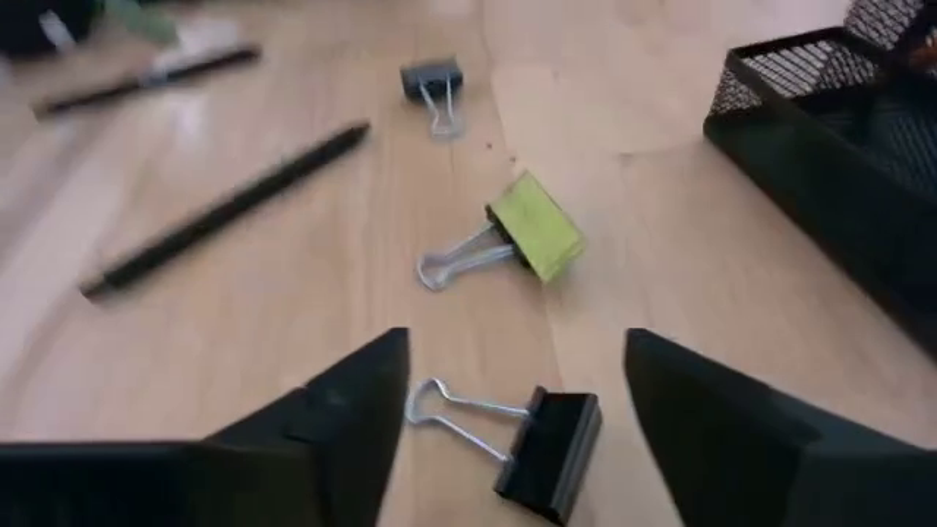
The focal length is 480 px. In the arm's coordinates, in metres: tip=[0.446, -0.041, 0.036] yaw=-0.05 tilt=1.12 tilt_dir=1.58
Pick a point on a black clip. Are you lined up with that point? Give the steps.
Black clip: at (514, 438)
Going straight down, the gripper lands at: (523, 418)
Error right in the image ≈ -0.003 m
Error up in the image ≈ -0.003 m
Image right, in the arm's axes = (cos(yaw), sin(yaw)) = (cos(-0.05), sin(-0.05)) = (0.999, -0.050)
Image up, in the arm's axes = (-sin(yaw), cos(yaw)) = (0.050, 0.999)
Move = error right × image right + error up × image up = -0.003 × (0.999, -0.050) + (-0.003) × (0.050, 0.999) = (-0.003, -0.003) m
New position = tip + move = (0.446, -0.041) + (-0.003, -0.003) = (0.443, -0.044) m
Distance to move = √((-0.003)² + (-0.003)²) = 0.004 m
Lined up (within 0.02 m)? 0.004 < 0.02, so yes
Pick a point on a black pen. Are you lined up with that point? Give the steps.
Black pen: at (220, 212)
Going straight down, the gripper lands at: (523, 418)
Error right in the image ≈ -0.126 m
Error up in the image ≈ 0.100 m
Image right, in the arm's axes = (cos(yaw), sin(yaw)) = (cos(-0.05), sin(-0.05)) = (0.999, -0.050)
Image up, in the arm's axes = (-sin(yaw), cos(yaw)) = (0.050, 0.999)
Move = error right × image right + error up × image up = -0.126 × (0.999, -0.050) + 0.100 × (0.050, 0.999) = (-0.121, 0.106) m
New position = tip + move = (0.446, -0.041) + (-0.121, 0.106) = (0.325, 0.065) m
Distance to move = √((-0.121)² + 0.106²) = 0.161 m
Lined up (within 0.02 m)? 0.161 ≥ 0.02, so no
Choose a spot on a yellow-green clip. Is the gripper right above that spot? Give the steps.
Yellow-green clip: at (513, 243)
Going straight down, the gripper lands at: (523, 418)
Error right in the image ≈ 0.001 m
Error up in the image ≈ 0.070 m
Image right, in the arm's axes = (cos(yaw), sin(yaw)) = (cos(-0.05), sin(-0.05)) = (0.999, -0.050)
Image up, in the arm's axes = (-sin(yaw), cos(yaw)) = (0.050, 0.999)
Move = error right × image right + error up × image up = 0.001 × (0.999, -0.050) + 0.070 × (0.050, 0.999) = (0.004, 0.070) m
New position = tip + move = (0.446, -0.041) + (0.004, 0.070) = (0.450, 0.029) m
Distance to move = √(0.004² + 0.070²) = 0.070 m
Lined up (within 0.02 m)? 0.070 ≥ 0.02, so no
